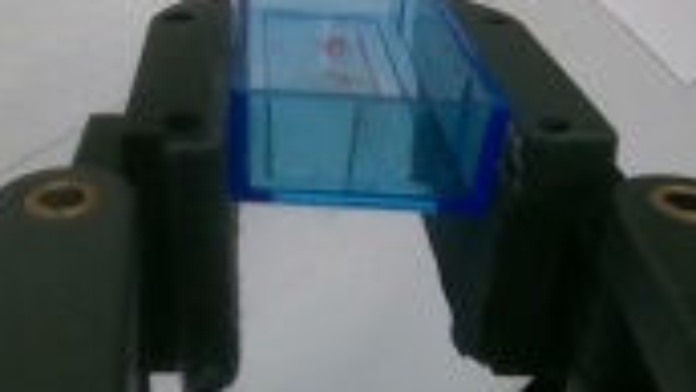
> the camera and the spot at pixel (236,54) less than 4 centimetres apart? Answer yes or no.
no
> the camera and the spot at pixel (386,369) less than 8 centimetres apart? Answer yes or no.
no
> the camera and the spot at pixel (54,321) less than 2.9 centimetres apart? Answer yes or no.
no
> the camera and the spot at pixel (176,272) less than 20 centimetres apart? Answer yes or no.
yes
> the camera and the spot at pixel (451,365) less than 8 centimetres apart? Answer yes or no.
no
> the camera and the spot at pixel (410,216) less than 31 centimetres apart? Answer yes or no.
yes
